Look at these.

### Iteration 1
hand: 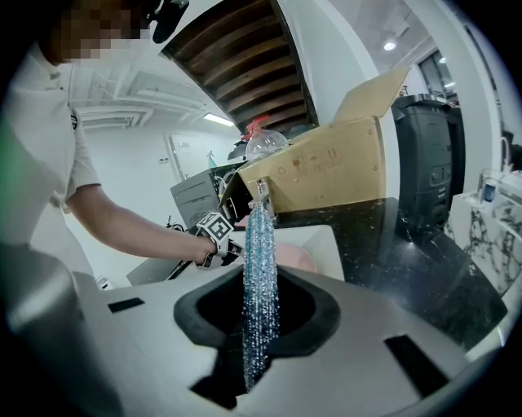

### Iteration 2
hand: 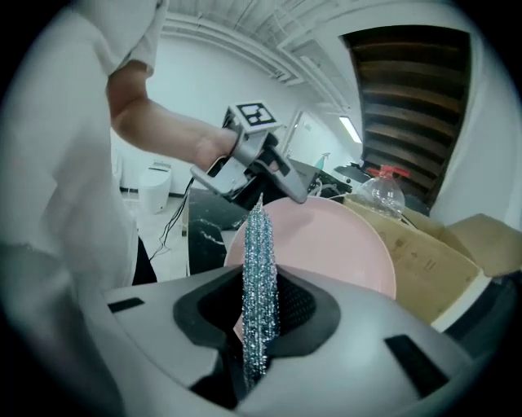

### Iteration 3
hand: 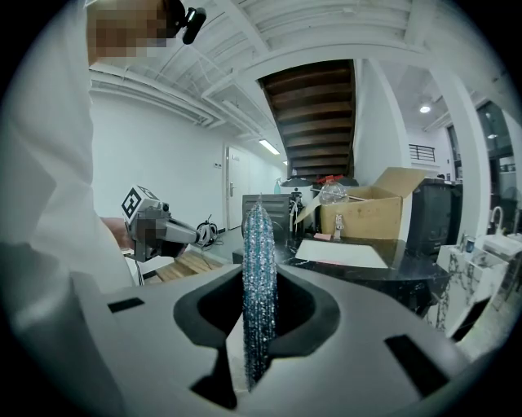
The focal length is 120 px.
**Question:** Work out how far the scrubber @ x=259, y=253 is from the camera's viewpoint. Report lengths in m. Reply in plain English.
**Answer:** Approximately 0.08 m.

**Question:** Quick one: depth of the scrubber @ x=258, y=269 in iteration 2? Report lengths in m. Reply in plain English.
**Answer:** 0.08 m, roughly.

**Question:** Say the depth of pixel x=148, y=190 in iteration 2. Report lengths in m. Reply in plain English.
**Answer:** The camera is 1.17 m from pixel x=148, y=190 in iteration 2.

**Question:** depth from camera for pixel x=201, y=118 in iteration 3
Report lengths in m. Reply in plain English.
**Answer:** Roughly 1.91 m from the viewpoint.

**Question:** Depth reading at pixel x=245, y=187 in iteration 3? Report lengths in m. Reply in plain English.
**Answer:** Roughly 3.36 m.

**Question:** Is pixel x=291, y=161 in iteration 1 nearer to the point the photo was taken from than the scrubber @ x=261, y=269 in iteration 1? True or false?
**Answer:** False.

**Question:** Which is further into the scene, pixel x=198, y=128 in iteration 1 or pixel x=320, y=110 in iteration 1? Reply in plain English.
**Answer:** Pixel x=198, y=128 in iteration 1 is farther.

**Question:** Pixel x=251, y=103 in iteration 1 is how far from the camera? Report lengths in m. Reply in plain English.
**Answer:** I'd estimate 1.56 m.

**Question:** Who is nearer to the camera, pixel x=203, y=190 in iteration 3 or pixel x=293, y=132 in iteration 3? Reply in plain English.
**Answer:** Pixel x=293, y=132 in iteration 3.

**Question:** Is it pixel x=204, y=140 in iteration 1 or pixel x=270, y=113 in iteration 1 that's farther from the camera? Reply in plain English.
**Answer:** Pixel x=204, y=140 in iteration 1, by depth.

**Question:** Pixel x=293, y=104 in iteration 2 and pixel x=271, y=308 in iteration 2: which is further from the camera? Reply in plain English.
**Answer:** That would be pixel x=293, y=104 in iteration 2.

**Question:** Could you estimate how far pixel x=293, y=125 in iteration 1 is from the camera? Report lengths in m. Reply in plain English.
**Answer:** Roughly 1.98 m.

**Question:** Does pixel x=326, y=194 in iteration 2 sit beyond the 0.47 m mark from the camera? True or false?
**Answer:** True.

